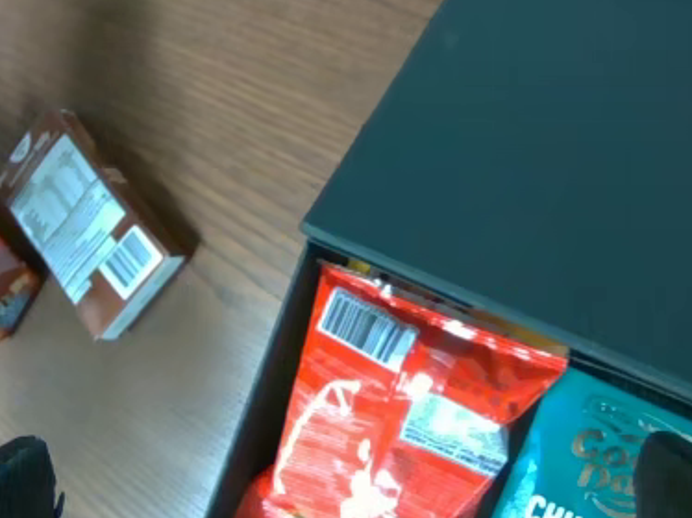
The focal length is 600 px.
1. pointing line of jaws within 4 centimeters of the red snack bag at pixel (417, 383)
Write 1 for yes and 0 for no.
0
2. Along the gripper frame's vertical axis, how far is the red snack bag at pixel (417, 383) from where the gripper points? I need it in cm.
7.9 centimeters down
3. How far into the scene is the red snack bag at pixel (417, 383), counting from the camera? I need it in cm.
25.1 centimeters
